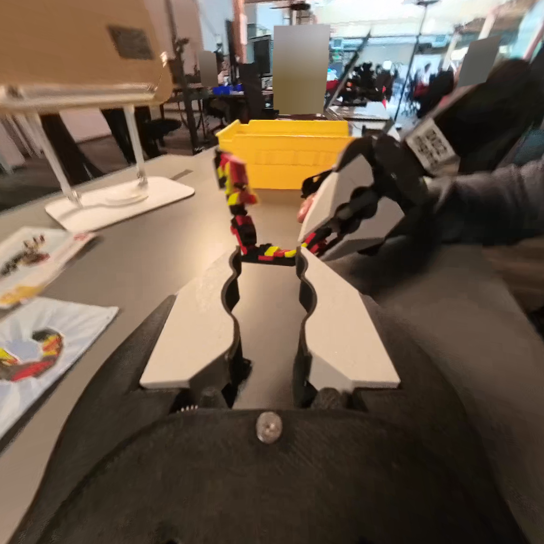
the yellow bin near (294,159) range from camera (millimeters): 440
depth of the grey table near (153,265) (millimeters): 288
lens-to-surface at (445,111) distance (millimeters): 177
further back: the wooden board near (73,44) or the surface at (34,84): wooden board near (73,44)
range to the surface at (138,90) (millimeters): 373
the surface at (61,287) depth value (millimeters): 256
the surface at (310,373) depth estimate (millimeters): 74
